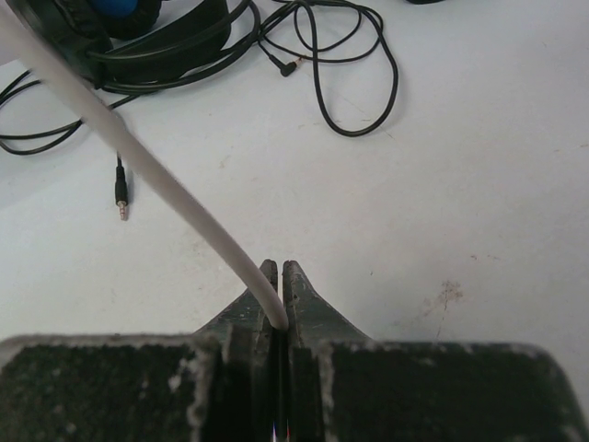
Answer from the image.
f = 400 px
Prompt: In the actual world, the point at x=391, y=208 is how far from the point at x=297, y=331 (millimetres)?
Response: Best guess: 160mm.

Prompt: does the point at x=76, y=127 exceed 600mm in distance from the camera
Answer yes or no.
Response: No.

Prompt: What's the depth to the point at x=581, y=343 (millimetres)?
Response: Somewhere near 169mm.

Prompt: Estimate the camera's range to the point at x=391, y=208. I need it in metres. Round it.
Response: Its depth is about 0.23m.

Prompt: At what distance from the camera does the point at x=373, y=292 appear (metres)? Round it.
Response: 0.20m, roughly.

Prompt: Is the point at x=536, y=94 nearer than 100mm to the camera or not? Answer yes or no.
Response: No.

